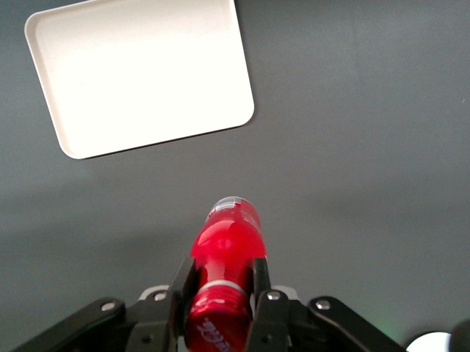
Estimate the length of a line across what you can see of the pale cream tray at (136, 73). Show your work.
Physical size ~ 38.3 cm
Opposite edges: (43, 88), (242, 46)
Apparent size = sqrt((242 - 43)**2 + (88 - 46)**2) = 203 px
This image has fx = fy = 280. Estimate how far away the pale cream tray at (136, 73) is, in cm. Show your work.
Depth = focal length * physical size / apparent size = 280 * 38.3 / 203 = 52.8 cm
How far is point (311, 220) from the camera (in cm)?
57.1
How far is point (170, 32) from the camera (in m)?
0.508
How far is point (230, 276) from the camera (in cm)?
13.4
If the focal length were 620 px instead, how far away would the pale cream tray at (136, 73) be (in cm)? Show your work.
Depth = focal length * physical size / apparent size = 620 * 38.3 / 203 = 117.0 cm
